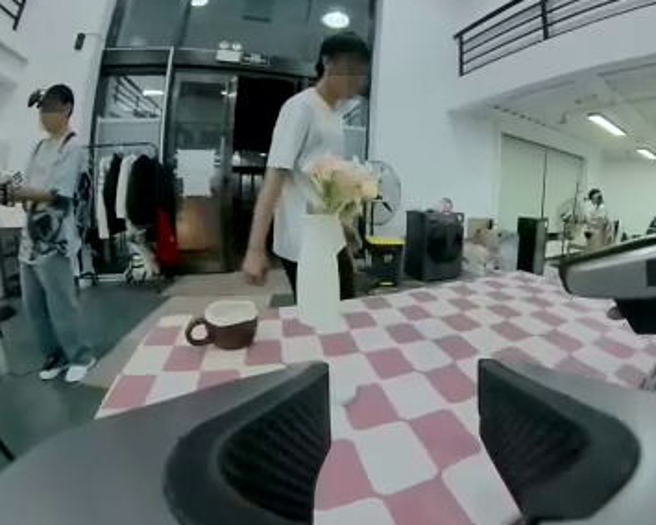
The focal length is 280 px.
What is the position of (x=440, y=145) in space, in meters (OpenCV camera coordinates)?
(1.489, -1.612, 3.360)

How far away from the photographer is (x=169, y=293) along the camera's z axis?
9.160 ft

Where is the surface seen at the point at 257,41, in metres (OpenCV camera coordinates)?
(-0.997, -2.596, 2.839)

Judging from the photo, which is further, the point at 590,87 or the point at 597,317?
the point at 590,87

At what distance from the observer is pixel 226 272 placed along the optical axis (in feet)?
11.382

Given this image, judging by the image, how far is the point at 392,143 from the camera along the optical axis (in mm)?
3203

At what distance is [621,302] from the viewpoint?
132 mm

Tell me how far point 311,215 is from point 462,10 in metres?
4.845

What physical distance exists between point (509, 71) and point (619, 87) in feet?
4.773

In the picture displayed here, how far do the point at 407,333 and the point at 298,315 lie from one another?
24.9 cm

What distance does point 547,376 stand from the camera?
61 millimetres

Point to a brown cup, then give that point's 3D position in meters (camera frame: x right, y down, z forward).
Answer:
(224, 324), at (-0.173, 0.103, 0.473)

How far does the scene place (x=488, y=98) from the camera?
2677 millimetres

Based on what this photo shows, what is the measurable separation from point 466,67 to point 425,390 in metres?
4.330

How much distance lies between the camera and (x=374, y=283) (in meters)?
2.836

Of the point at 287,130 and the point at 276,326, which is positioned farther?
the point at 287,130

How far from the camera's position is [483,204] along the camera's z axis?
3.758 meters

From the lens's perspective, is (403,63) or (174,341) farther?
(403,63)

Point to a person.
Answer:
[294, 139]
